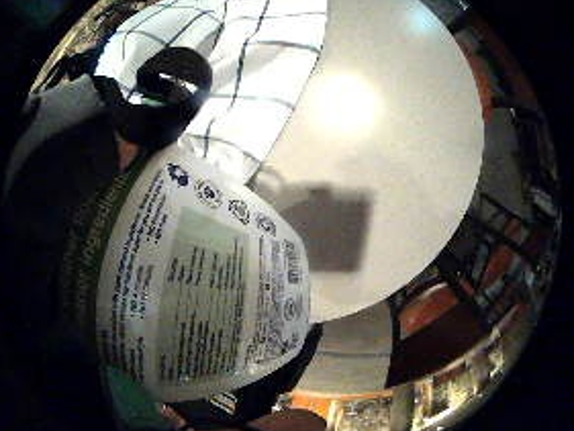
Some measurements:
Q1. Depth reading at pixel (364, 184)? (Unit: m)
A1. 0.129

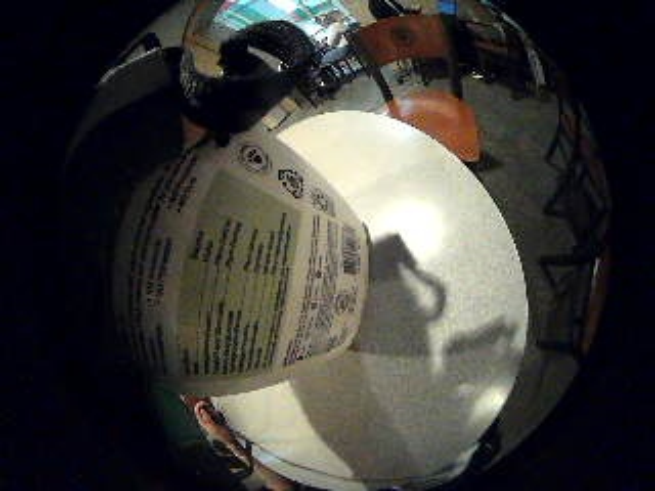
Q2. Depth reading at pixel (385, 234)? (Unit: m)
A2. 0.095

